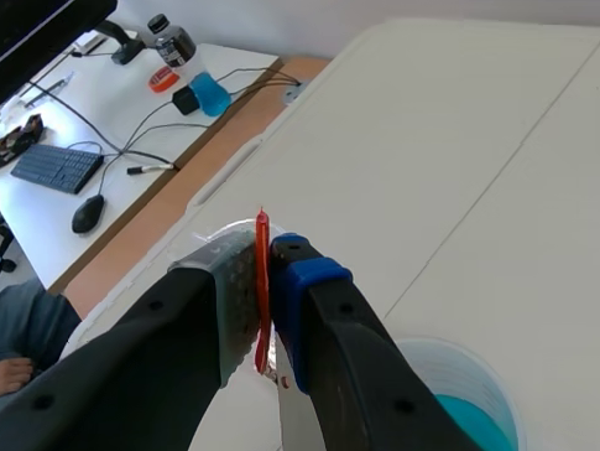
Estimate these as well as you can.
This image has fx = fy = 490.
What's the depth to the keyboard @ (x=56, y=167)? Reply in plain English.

The keyboard @ (x=56, y=167) lies at roughly 126.1 cm from the camera.

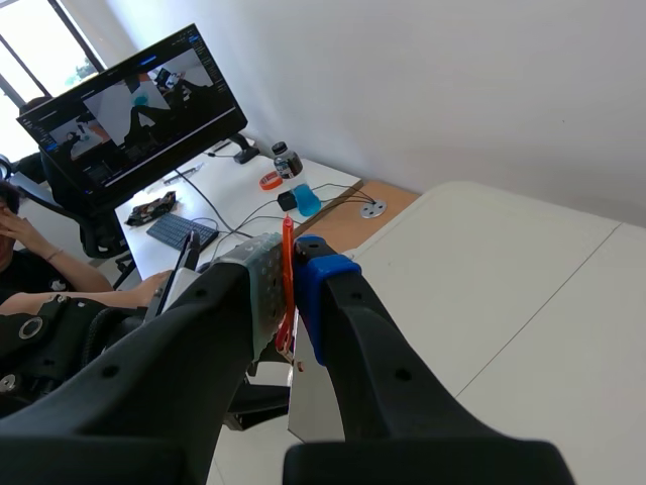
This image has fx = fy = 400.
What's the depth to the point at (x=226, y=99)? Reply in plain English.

The point at (x=226, y=99) lies at roughly 140.3 cm from the camera.

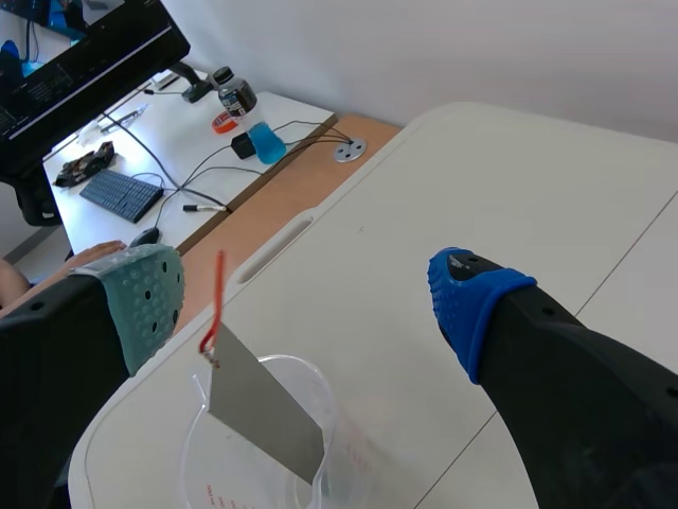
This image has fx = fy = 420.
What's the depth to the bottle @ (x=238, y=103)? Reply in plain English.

The bottle @ (x=238, y=103) lies at roughly 86.1 cm from the camera.

